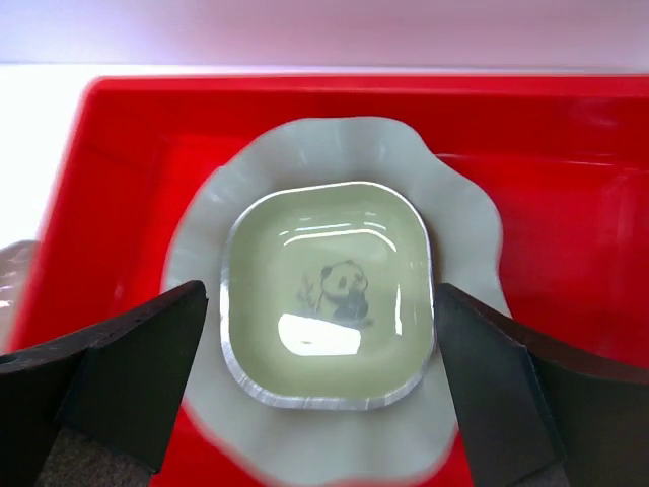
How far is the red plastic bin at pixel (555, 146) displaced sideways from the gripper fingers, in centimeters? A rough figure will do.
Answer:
15 cm right
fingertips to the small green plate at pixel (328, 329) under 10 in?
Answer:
Yes
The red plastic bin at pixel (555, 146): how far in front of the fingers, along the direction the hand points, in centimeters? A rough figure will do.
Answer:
14 cm
